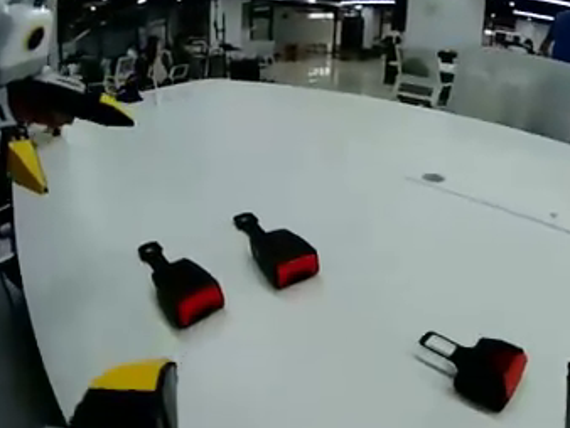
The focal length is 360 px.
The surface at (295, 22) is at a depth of 5978 millimeters.
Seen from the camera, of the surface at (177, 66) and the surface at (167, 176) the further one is the surface at (177, 66).
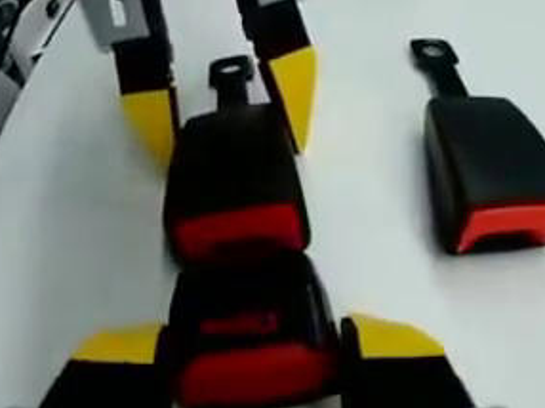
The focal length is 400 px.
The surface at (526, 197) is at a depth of 119 millimeters.
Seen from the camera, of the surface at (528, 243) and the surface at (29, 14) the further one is the surface at (29, 14).
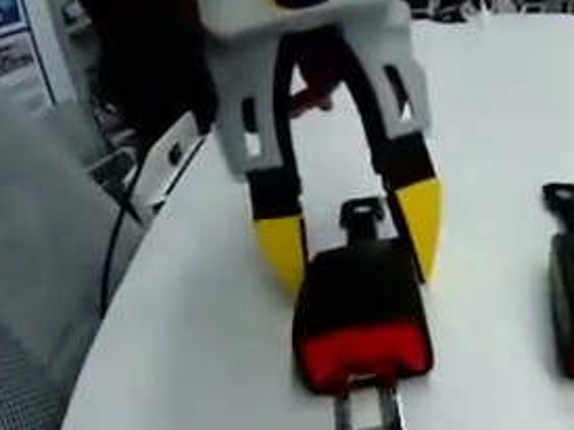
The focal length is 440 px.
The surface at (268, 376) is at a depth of 177 millimeters.
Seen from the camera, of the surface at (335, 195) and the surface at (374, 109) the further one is the surface at (335, 195).
